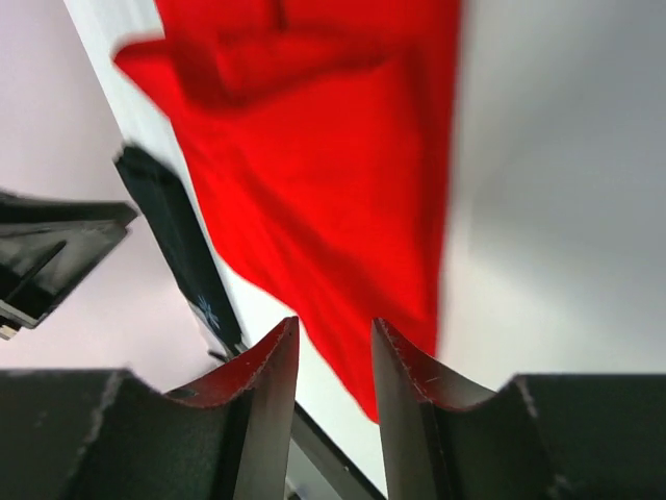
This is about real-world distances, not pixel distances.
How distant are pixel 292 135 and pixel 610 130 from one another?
15.6cm

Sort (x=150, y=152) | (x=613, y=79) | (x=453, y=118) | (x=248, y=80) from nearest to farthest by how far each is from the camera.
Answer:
(x=613, y=79) → (x=453, y=118) → (x=248, y=80) → (x=150, y=152)

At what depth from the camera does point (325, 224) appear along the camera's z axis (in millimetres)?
255

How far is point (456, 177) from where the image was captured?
17.9cm

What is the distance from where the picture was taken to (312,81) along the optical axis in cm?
19.8

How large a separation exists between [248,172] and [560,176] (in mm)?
210

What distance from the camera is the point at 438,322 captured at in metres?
0.242

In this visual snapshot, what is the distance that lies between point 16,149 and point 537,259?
72.2cm

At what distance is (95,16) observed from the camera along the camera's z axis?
1.492ft

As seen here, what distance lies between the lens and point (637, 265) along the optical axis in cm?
13.8

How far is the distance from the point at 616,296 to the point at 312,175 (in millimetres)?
160

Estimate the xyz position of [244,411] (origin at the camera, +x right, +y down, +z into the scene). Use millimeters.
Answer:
(-17, 27, 71)

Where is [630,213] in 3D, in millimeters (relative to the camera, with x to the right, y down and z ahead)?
(96, -15, 132)

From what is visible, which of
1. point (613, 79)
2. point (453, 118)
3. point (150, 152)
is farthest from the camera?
point (150, 152)

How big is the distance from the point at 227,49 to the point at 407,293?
0.180m

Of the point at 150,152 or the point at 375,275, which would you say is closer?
the point at 375,275

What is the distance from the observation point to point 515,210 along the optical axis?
0.165m

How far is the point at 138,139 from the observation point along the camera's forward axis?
55.9cm

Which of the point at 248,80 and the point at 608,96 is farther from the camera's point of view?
the point at 248,80

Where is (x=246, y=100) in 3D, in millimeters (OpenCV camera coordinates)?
(-58, -98, 252)

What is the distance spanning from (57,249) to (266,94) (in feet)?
0.579

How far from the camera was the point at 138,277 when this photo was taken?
2.616 feet

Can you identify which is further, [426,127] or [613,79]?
[426,127]
